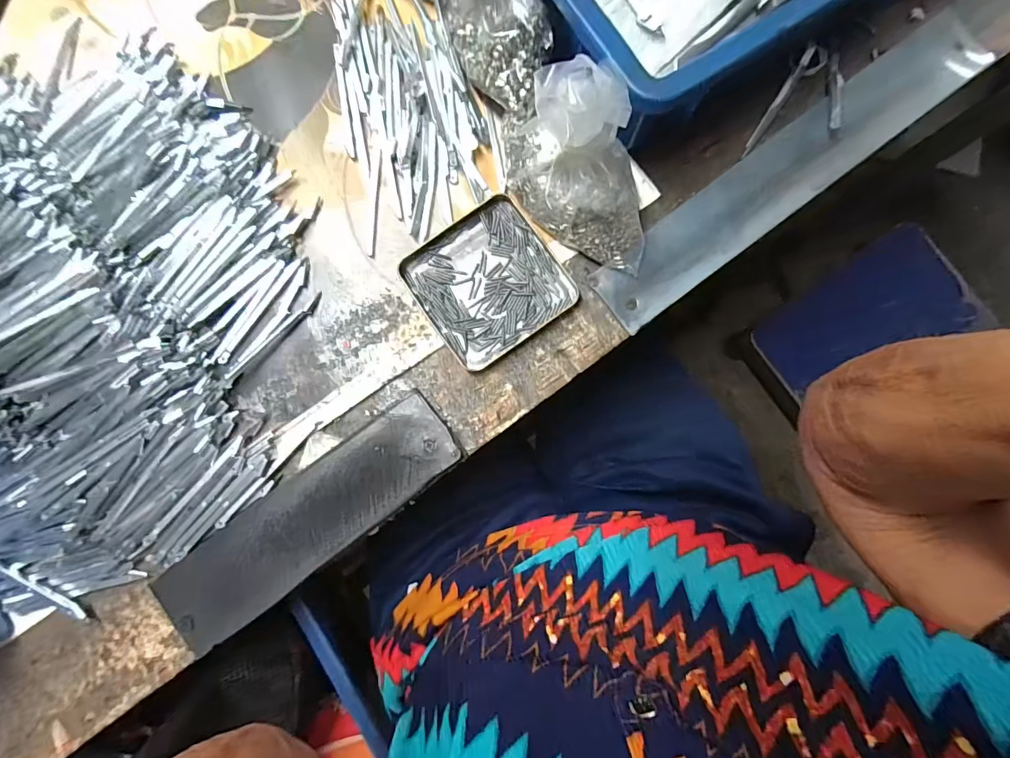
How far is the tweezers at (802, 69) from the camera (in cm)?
31.8
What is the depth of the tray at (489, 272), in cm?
31.8
